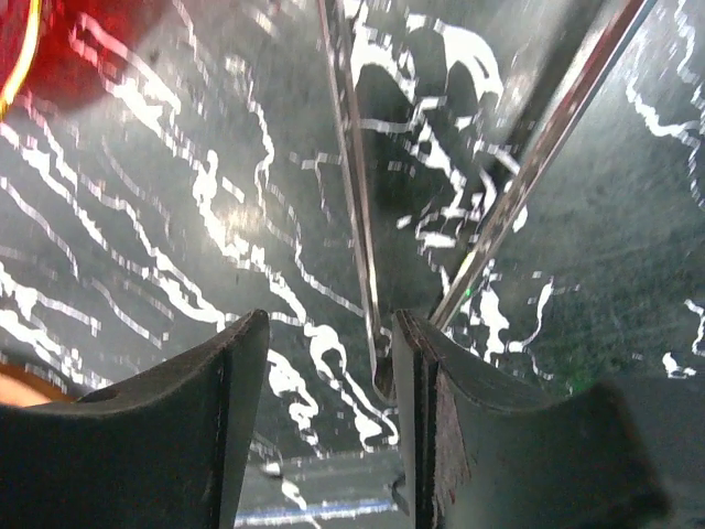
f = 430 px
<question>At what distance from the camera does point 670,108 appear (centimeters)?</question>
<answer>13.8 cm</answer>
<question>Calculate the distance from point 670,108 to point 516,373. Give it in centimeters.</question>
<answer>13.5 cm</answer>
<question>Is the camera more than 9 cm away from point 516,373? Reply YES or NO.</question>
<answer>YES</answer>
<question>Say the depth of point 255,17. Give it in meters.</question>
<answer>0.144 m</answer>
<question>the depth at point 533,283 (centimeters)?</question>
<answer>18.6 cm</answer>
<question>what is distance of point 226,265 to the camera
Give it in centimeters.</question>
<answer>21.2 cm</answer>
